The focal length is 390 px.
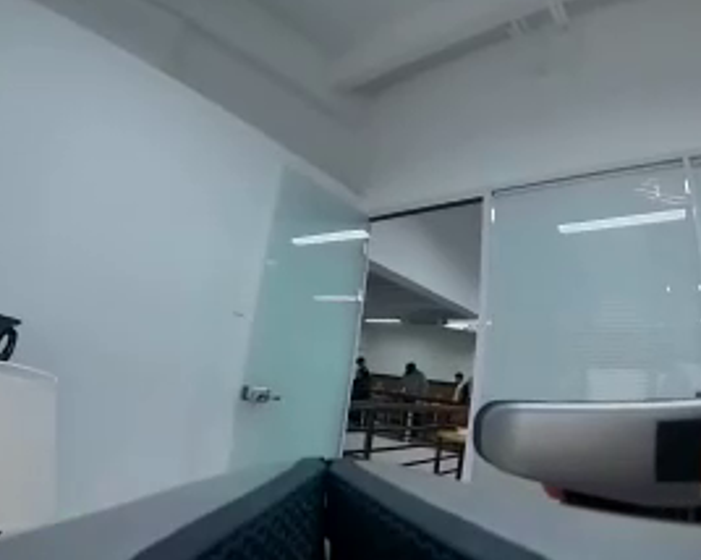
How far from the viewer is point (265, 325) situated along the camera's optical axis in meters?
2.103

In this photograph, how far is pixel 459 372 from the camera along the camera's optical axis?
396.3cm

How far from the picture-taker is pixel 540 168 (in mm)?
2107

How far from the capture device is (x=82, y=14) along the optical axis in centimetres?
145.9

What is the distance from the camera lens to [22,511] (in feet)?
1.017

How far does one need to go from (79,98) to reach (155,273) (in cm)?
87.7

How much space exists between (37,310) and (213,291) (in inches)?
32.09

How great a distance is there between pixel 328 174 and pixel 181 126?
3.680 ft

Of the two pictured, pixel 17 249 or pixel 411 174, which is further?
pixel 411 174

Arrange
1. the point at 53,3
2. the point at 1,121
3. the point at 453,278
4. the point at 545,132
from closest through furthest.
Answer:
1. the point at 1,121
2. the point at 53,3
3. the point at 545,132
4. the point at 453,278

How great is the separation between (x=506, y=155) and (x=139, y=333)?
7.264 ft

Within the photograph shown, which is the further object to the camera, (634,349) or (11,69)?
(634,349)

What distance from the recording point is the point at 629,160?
176.8 centimetres

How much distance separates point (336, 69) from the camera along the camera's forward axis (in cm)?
278.5

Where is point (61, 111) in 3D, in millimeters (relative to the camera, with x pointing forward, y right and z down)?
(1356, -1231, -729)

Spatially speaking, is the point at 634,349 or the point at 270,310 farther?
the point at 270,310

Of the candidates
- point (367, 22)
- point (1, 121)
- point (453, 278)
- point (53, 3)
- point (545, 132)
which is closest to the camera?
point (1, 121)

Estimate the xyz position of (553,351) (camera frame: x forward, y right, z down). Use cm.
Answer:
(182.7, 98.8, 35.1)

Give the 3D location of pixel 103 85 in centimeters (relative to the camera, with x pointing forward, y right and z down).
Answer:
(149.7, -112.7, -90.5)

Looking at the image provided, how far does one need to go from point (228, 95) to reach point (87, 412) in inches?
73.20

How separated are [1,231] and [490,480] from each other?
7.958 ft

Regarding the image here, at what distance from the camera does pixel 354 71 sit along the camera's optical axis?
265.2cm

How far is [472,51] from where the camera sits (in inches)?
100.11
